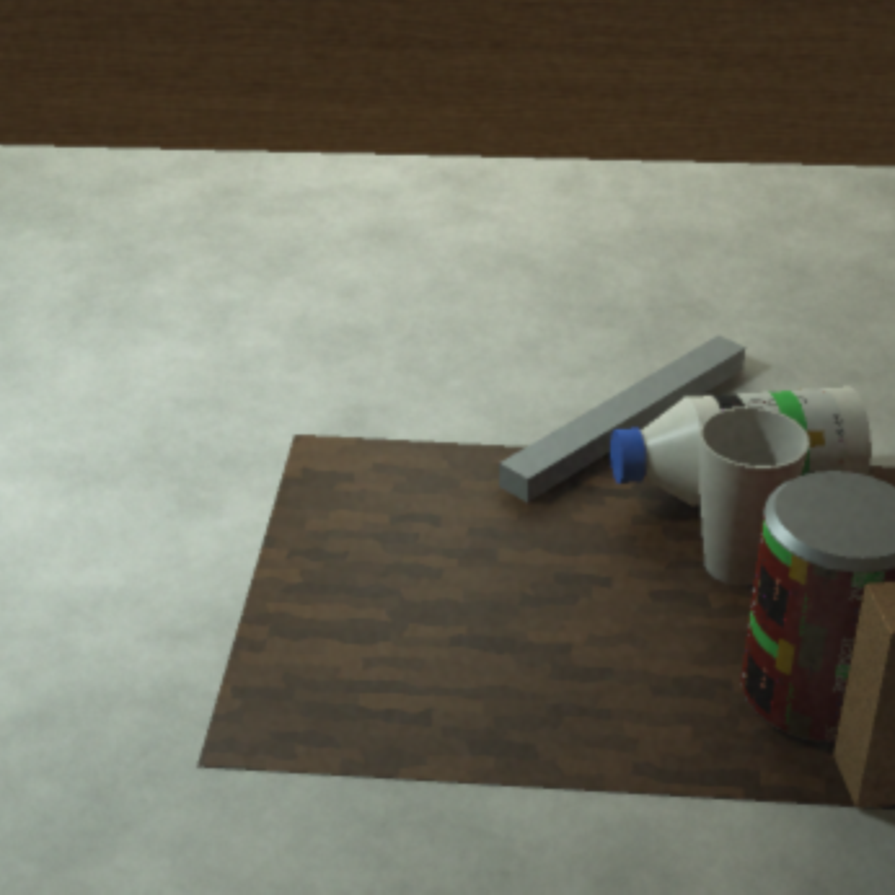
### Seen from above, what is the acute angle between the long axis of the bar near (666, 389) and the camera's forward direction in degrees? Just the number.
44

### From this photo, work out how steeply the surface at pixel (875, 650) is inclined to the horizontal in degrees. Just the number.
89

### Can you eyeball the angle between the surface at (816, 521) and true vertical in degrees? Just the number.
90

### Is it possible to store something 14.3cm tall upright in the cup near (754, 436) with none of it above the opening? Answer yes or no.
no

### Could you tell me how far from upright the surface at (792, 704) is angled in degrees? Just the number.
0

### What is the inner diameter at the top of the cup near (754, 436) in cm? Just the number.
5.3

